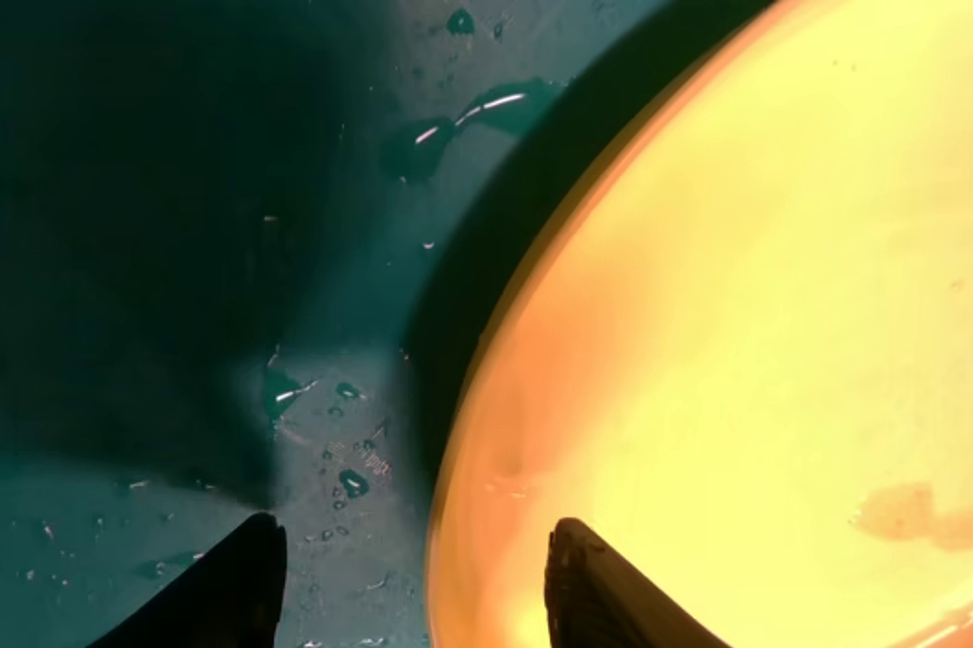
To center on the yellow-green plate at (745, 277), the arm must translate right.
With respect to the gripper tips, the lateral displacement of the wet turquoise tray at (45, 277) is 5.1 centimetres left.
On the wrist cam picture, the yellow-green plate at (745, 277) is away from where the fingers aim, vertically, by 3.6 centimetres up.
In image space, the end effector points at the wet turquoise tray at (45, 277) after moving up.
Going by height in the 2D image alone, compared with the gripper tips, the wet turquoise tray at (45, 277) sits higher.
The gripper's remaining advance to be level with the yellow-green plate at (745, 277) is 2.5 centimetres.
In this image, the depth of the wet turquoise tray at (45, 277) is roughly 8.2 centimetres.
